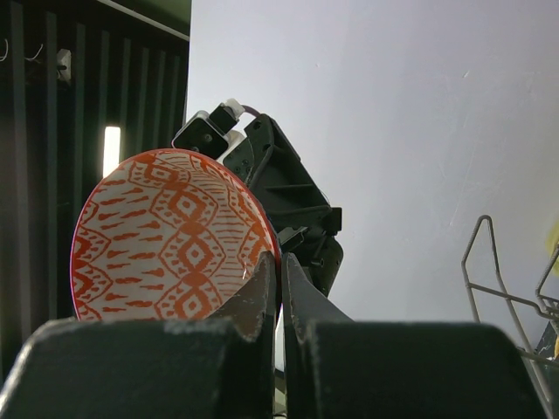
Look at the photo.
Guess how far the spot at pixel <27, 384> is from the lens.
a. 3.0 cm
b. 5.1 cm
a
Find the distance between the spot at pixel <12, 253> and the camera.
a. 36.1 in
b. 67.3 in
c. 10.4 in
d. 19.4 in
b
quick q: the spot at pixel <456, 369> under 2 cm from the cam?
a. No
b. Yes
a
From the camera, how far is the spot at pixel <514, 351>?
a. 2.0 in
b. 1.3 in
b
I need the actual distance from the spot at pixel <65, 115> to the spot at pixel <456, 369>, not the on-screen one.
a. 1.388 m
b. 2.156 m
b
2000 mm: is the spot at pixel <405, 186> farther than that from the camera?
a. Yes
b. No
b
